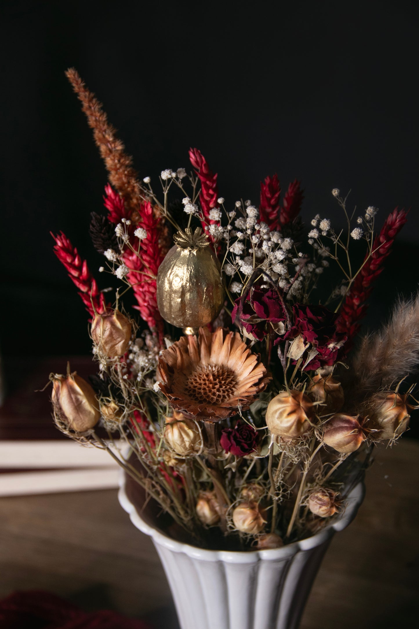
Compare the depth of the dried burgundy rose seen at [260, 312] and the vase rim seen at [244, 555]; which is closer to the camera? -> dried burgundy rose
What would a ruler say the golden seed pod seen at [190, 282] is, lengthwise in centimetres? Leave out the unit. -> 5.6
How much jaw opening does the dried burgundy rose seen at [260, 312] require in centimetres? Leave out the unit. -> 2.8
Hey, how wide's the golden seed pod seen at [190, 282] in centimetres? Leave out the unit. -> 3.7
